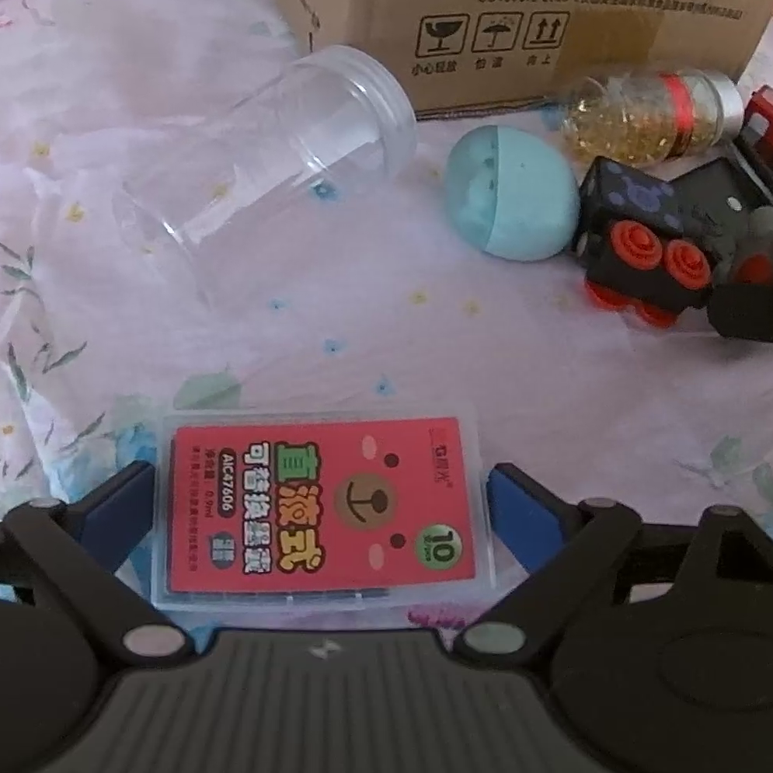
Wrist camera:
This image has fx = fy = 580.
What's the depth of the red card at (315, 507) in this frame?
Answer: Around 14.0cm
The red card at (315, 507): how long?
Answer: Around 7.6cm
